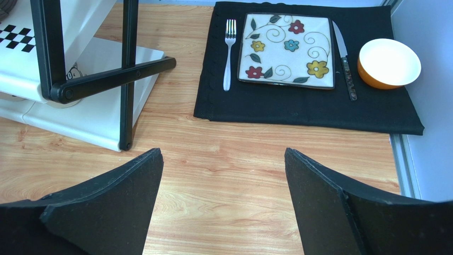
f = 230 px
In a per-half count of items, which half's total, left or right, does the orange bowl at (389, 66) add to?
Answer:
right
If an object sitting exactly at the photo's centre swapped places with the orange bowl at (389, 66), which way would that object move, left or right?
Answer:
right
